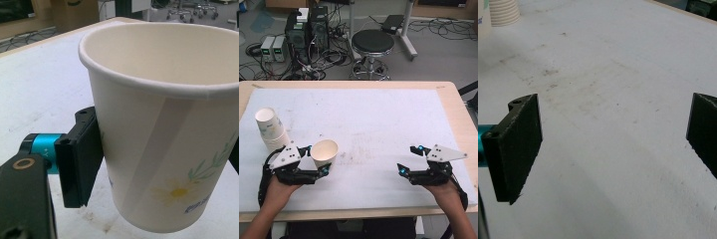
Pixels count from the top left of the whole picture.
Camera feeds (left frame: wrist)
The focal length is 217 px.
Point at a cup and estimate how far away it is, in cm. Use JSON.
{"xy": [173, 124], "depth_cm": 6.3}
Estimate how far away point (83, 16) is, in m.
2.46
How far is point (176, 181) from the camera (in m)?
0.08
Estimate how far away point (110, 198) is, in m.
0.18
